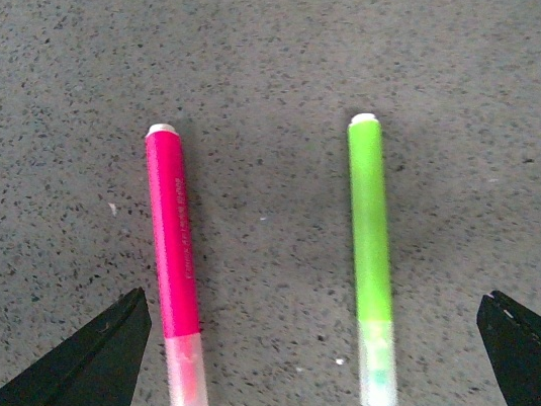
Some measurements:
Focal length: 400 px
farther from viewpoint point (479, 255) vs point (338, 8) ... Point (338, 8)
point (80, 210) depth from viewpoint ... 7 in
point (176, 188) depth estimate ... 7 in
